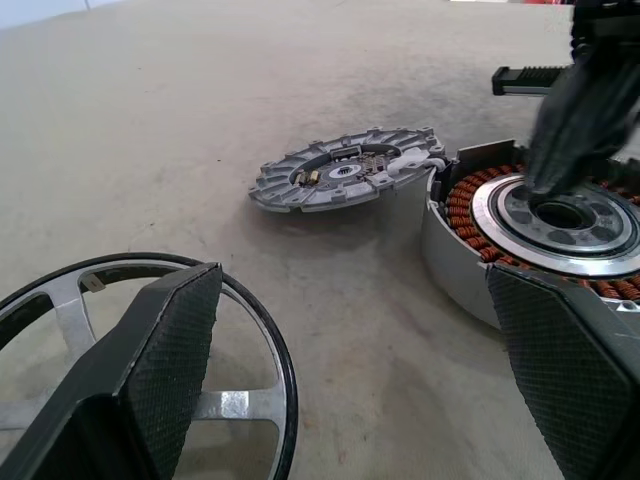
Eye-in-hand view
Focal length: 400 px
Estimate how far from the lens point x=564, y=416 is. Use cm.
7.0
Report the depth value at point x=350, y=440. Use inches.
4.2
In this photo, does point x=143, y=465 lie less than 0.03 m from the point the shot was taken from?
no
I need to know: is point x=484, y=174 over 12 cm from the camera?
yes
